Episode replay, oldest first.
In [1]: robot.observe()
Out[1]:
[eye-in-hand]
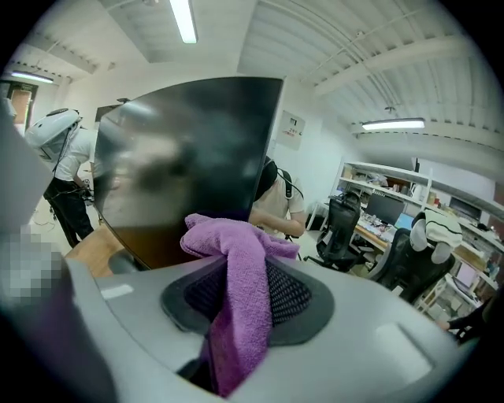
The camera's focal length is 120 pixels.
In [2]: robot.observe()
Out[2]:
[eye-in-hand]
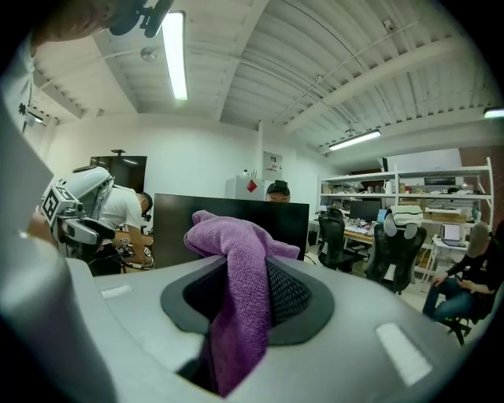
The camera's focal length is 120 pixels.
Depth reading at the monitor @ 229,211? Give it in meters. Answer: I'd say 0.36 m.
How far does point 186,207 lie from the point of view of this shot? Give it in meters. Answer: That's 0.38 m.
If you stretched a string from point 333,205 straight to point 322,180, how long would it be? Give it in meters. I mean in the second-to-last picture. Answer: roughly 1.41 m
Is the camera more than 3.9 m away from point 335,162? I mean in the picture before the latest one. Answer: no
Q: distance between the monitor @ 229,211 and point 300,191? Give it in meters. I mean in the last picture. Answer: My estimate is 2.63 m.
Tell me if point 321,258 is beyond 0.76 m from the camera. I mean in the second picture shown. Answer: yes
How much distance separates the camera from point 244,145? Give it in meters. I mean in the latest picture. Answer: 2.23 m.
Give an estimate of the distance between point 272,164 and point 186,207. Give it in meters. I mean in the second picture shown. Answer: 2.09 m or so.
